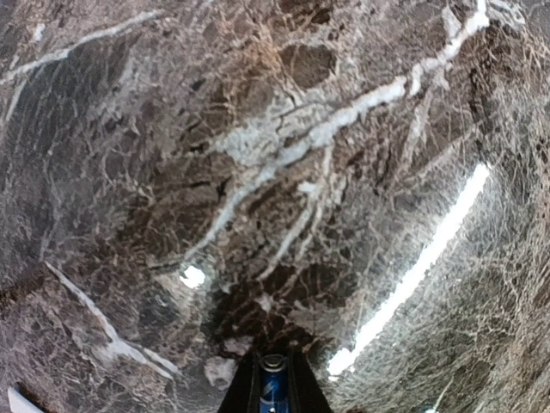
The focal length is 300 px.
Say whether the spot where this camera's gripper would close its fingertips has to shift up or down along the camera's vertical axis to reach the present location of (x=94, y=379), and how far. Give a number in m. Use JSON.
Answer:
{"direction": "down", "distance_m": 0.024}

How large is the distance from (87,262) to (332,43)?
0.116 meters

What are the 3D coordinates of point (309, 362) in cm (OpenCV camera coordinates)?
(1.5, 5.6, 9.6)

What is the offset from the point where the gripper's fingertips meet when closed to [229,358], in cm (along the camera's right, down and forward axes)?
(-1.7, 0.1, 0.5)

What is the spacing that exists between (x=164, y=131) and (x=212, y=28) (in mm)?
38

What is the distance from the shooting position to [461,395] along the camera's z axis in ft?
0.317

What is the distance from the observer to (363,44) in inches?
3.25

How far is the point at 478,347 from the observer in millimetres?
93

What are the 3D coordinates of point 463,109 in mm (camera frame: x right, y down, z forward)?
(68, -34, 83)

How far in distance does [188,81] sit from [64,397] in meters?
0.164

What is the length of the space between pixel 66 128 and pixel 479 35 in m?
0.160

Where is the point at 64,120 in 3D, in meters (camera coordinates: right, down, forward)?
(-0.076, -0.033, 0.090)

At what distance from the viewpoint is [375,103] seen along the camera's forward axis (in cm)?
8.5

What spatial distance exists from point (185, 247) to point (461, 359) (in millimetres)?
120

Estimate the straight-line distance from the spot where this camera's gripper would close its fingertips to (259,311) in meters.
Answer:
0.020

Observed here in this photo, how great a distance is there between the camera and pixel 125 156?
90 mm

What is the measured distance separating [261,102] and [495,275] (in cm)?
10.8

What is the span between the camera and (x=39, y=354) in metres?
0.104

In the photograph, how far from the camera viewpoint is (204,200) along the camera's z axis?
91 millimetres

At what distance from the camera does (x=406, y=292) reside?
9.2 cm

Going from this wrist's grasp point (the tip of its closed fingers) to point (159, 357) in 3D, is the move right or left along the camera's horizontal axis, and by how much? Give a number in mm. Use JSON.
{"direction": "left", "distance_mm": 44}

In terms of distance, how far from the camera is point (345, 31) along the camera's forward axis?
0.082 m
